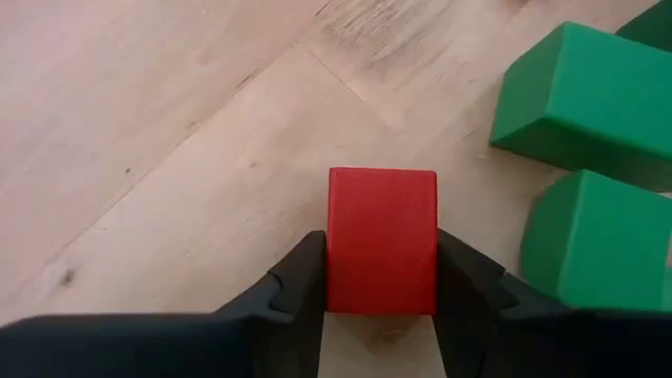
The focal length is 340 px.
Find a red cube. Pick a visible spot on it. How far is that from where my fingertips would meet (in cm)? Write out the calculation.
Where the fingertips would meet: at (370, 251), depth ≈ 11.0 cm
Red cube: at (381, 232), depth ≈ 9.0 cm
Forward = object depth − fingertip depth = 9.0 − 11.0 = -2.0 cm
Right of the fingertips ≈ 0.1 cm
Down from the fingertips ≈ -0.8 cm
Straight-line distance = √(forward² + right² + down²) = √((-2.0)² + 0.1² + (-0.8)²) = 2.2 cm
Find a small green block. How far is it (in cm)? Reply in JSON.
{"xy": [584, 114], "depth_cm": 8.7}
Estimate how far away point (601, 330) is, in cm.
3.9
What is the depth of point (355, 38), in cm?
11.5
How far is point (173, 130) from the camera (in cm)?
10.8
